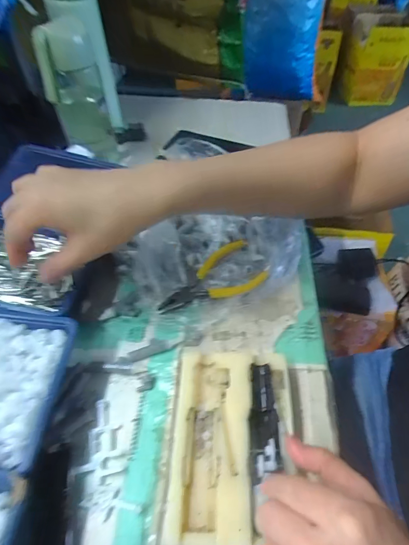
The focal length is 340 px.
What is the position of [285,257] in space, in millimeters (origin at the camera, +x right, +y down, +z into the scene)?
(88, -15, 365)

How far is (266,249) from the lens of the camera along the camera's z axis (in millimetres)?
357

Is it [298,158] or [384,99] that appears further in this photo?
[384,99]

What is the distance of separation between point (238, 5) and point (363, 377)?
0.686 metres

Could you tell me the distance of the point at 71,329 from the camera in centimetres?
27.9

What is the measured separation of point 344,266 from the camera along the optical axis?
764 mm

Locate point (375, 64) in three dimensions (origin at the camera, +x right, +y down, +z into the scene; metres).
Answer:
(1.048, -1.262, 2.147)

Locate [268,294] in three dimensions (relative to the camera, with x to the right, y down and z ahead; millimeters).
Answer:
(67, 23, 350)

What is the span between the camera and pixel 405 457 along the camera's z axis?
31.0cm

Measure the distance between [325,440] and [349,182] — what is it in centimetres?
22.2

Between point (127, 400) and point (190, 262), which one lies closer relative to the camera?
point (127, 400)

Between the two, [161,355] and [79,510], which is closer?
[79,510]

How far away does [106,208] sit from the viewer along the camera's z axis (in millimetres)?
252

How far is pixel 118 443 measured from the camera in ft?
0.848

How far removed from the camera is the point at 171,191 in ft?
0.843

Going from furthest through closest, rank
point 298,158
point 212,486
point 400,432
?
1. point 400,432
2. point 298,158
3. point 212,486

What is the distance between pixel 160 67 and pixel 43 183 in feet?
2.026

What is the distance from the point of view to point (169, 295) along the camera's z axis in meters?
0.341

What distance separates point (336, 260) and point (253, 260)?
498 mm

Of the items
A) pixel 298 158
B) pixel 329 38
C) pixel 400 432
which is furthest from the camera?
pixel 329 38

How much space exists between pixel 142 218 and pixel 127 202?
1.6 centimetres

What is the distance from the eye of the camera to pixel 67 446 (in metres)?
0.255

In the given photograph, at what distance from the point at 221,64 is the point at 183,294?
620 millimetres
